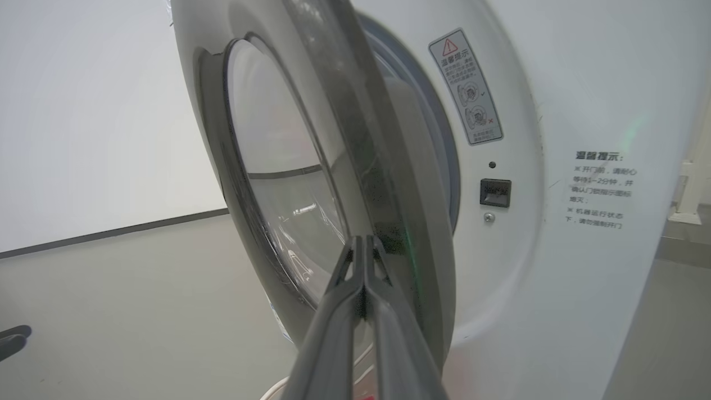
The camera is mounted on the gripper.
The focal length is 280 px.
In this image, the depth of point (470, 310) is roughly 29cm.
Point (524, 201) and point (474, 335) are 16cm apart.
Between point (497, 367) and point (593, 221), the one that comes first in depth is point (593, 221).
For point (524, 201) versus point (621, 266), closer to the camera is point (621, 266).
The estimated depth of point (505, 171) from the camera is 22cm.
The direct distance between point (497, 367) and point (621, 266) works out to 17cm.
